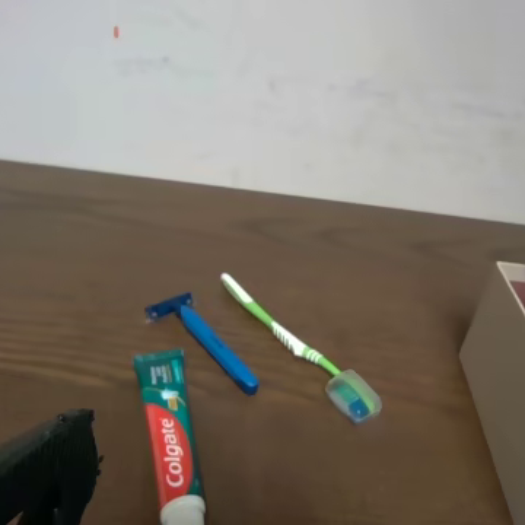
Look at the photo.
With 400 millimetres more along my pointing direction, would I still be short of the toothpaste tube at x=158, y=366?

No

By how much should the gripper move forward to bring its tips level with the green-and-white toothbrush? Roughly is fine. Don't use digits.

One hundred seventy-six millimetres

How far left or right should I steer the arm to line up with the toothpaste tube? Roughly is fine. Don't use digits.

One hundred five millimetres left

